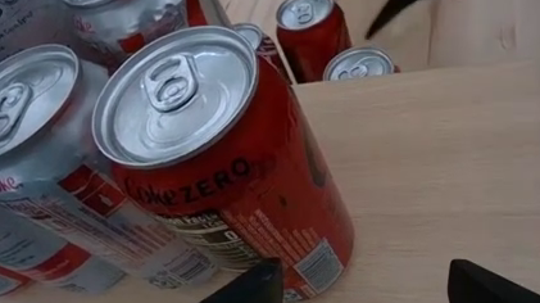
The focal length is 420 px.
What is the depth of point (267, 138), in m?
0.120
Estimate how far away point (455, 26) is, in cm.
48.1
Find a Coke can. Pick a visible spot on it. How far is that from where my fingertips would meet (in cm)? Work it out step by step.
Where the fingertips would meet: pixel (369, 280), depth ≈ 11.0 cm
Coke can: pixel (204, 138), depth ≈ 10.8 cm
Ahead = object depth - fingertip depth = 10.8 - 11.0 = -0.2 cm
Right of the fingertips ≈ -4.3 cm
Down from the fingertips ≈ -3.7 cm
Total distance = √(ahead² + right² + down²) = √((-0.2)² + (-4.3)² + (-3.7)²) = 5.7 cm
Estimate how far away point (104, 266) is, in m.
0.230
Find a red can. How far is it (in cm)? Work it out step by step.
Location: (312, 30)
Edge pixels: (283, 48), (344, 21)
Size in the image = √((344 - 283)² + (48 - 21)²) = 67 px
Real size ≈ 5.9 cm
Distance = focal length · real size / size in the image = 420 · 5.9 / 67 = 37.0 cm
